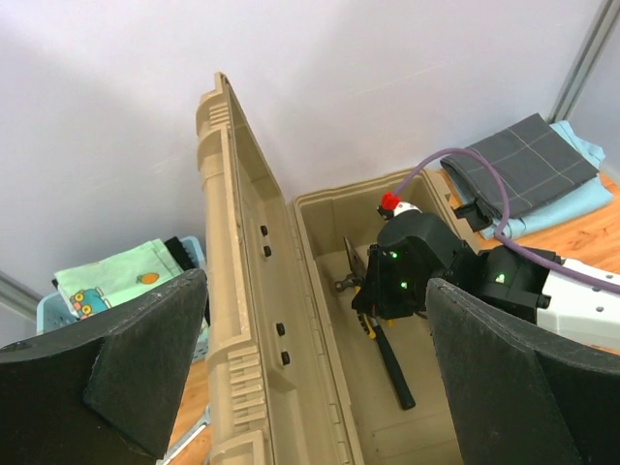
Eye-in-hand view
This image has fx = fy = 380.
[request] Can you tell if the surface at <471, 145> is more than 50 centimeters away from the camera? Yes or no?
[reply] yes
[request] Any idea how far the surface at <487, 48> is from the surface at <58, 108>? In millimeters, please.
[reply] about 692 millimeters
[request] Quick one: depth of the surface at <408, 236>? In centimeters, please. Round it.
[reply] about 38 centimeters
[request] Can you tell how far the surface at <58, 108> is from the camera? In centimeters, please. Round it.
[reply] about 48 centimeters
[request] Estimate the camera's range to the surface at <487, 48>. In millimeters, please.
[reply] about 675 millimeters
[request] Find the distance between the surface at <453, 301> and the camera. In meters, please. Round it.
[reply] about 0.12 meters
